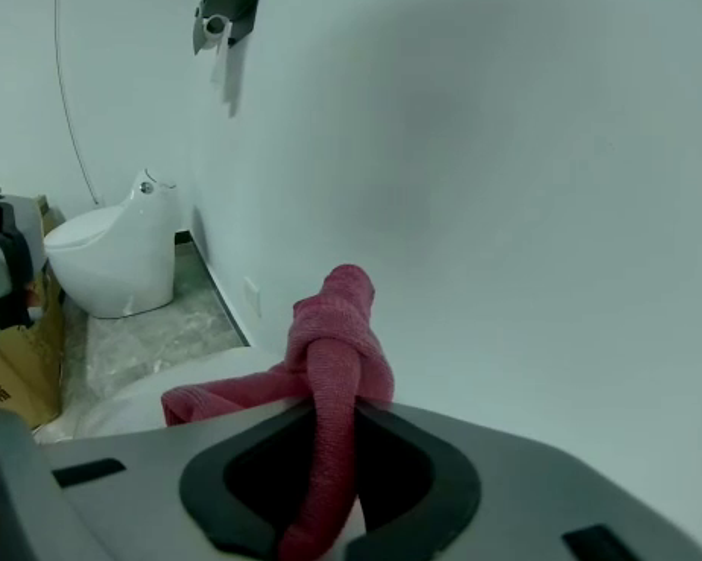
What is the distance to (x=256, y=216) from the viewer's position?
0.469 metres

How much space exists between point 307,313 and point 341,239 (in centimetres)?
19.0

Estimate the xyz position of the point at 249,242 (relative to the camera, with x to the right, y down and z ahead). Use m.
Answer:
(-0.250, -0.096, 0.535)

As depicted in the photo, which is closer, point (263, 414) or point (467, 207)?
point (263, 414)

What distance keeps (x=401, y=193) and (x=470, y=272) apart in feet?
0.309

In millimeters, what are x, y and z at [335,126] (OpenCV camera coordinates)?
(-17, -183, 243)

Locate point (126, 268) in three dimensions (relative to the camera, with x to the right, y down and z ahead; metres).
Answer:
(-0.907, -0.053, 0.692)

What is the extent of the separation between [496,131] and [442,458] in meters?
0.193

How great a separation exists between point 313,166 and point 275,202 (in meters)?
0.134

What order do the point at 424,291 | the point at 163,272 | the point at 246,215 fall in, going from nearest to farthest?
the point at 424,291 < the point at 246,215 < the point at 163,272

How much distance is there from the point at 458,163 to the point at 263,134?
1.204 ft

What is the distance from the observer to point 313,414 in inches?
3.47

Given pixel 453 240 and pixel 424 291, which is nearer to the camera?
pixel 453 240

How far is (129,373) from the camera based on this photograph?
0.611 meters

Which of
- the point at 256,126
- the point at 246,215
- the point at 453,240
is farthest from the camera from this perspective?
the point at 246,215

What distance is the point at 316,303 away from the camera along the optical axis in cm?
11.2

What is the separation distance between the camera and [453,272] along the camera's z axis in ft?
0.622

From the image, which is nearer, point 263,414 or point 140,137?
point 263,414

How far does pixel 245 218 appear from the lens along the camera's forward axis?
521mm

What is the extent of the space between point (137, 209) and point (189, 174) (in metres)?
0.568

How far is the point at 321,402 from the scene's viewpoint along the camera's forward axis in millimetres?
92

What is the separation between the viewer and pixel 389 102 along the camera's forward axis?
18.6 centimetres

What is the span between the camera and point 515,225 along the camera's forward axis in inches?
5.70
